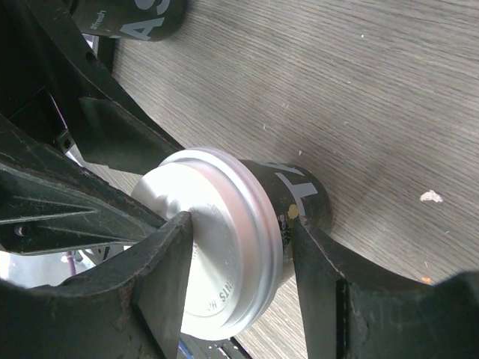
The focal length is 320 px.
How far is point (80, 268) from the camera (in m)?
0.458
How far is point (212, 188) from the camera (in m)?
0.132
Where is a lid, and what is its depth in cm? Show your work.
Position in the image: (203, 183)
Edges: (183, 151), (248, 325)
Size in the image = sqrt((248 - 183)^2 + (325 - 151)^2) = 186 px
Physical size ≈ 8.2 cm
Distance = focal length * physical size / size in the image = 320 * 8.2 / 186 = 14.1 cm
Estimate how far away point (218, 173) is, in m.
0.137
